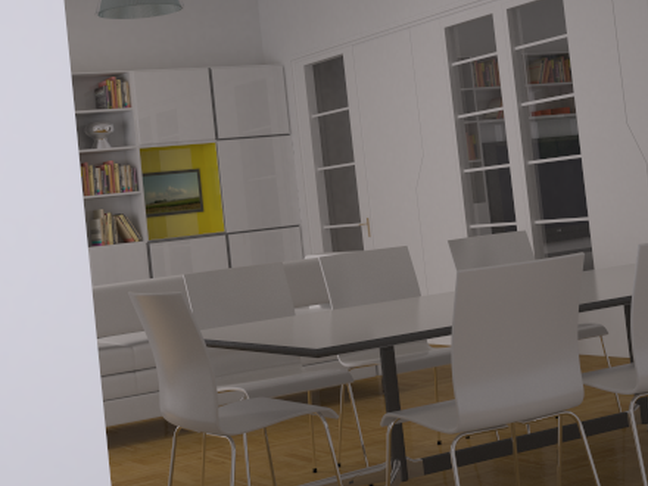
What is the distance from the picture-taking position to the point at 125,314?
7005mm

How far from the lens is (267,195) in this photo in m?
11.7

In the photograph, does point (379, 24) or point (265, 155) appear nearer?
point (379, 24)

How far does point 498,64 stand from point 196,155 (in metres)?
3.57

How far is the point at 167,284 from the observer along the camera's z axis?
7126 mm

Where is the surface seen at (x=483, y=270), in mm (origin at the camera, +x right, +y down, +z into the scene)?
(462, 77, 3793)

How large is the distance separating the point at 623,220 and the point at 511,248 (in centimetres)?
202

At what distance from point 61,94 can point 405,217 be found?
9061mm

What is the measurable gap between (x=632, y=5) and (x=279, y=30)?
4.62 meters

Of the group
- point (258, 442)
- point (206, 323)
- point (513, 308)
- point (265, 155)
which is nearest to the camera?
point (513, 308)

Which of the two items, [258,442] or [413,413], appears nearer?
[413,413]

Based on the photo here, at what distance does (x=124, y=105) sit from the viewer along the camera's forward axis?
11.1 metres

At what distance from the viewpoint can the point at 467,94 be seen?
31.2 ft

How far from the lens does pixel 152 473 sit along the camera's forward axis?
6.19 meters

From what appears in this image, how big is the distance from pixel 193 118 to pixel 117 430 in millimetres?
4355

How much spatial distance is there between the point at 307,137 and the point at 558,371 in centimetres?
772

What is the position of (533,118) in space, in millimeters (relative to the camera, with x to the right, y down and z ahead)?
(1437, -853, 8891)

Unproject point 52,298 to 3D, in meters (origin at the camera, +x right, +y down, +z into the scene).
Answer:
(-0.27, 0.05, 1.31)

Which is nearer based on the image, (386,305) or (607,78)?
(386,305)

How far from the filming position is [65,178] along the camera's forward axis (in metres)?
1.32

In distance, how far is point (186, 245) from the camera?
1131cm

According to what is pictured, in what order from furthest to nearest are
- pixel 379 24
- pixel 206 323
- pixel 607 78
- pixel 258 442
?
pixel 379 24 → pixel 607 78 → pixel 258 442 → pixel 206 323

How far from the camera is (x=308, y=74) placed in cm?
1152
